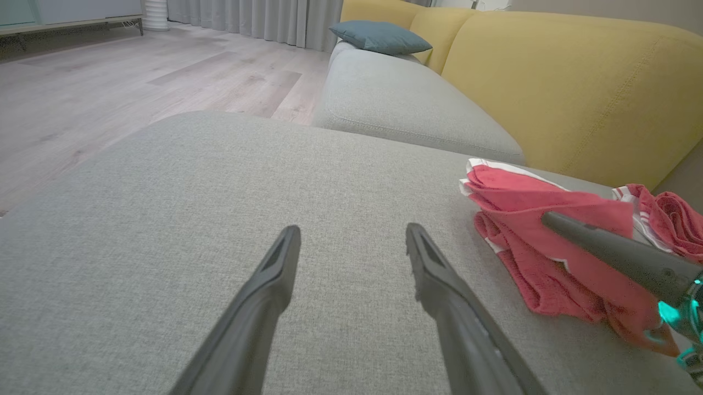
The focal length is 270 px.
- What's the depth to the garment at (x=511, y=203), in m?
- It's about 0.224 m away.
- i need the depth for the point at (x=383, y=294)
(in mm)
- Its depth is about 206 mm.
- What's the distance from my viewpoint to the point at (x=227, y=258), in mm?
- Roughly 206 mm from the viewpoint.
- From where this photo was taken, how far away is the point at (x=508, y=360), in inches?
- Depth: 2.2 in.
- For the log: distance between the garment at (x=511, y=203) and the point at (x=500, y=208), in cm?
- approx 1.2 cm
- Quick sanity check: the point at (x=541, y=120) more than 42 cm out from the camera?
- Yes.
